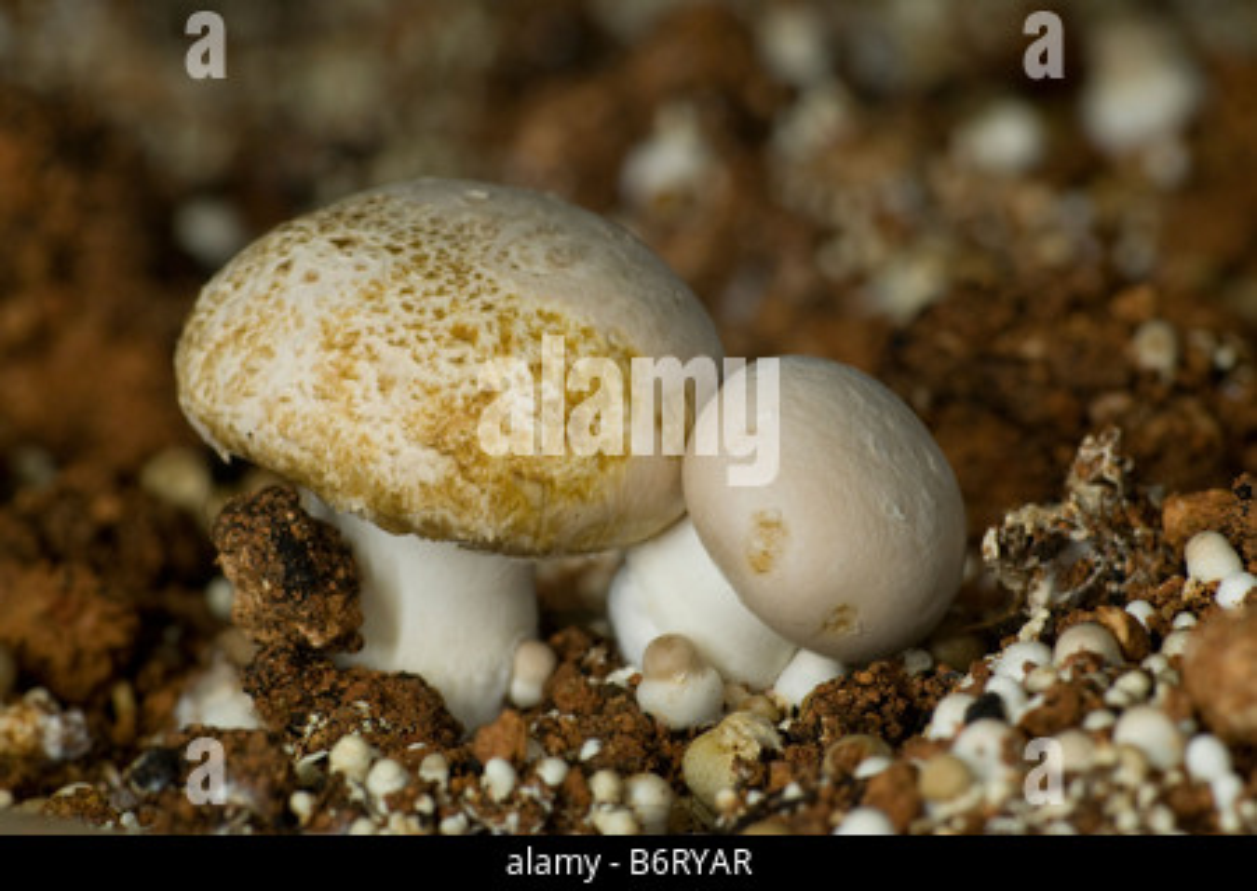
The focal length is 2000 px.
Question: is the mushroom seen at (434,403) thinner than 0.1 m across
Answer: Yes.

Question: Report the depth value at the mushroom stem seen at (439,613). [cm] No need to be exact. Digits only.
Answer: 19

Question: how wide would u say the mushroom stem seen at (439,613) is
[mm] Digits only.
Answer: 15

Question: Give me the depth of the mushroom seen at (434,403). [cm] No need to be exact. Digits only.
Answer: 17

